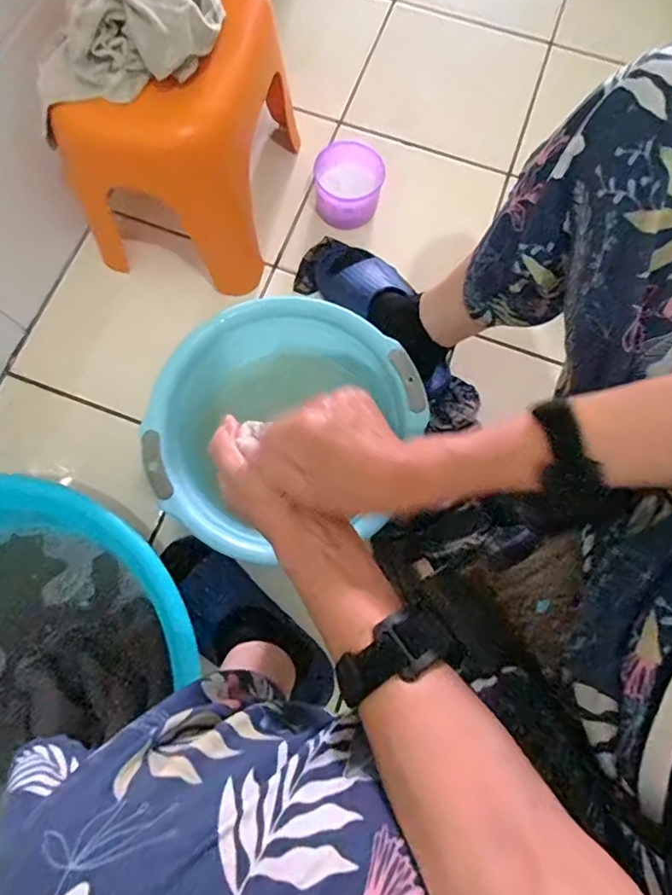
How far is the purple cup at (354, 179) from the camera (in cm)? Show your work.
Endpoints: (349, 139), (349, 230)
Physical size ≈ 14.2 cm
Size in pixels = 230 - 139 = 91 px
Focal length ≈ 540 px
Distance = focal length · physical size / size in pixels = 540 · 14.2 / 91 = 84.3 cm
